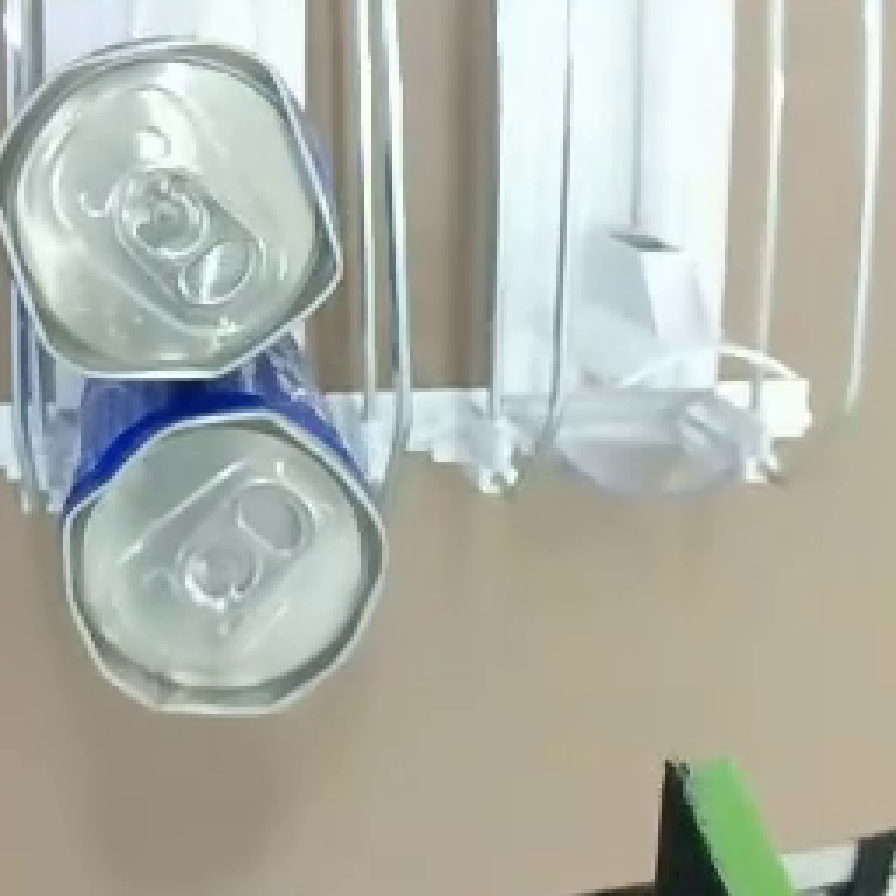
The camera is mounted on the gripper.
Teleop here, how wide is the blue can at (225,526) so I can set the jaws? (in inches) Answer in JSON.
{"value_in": 2.0}
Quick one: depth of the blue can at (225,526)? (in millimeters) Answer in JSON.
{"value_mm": 198}
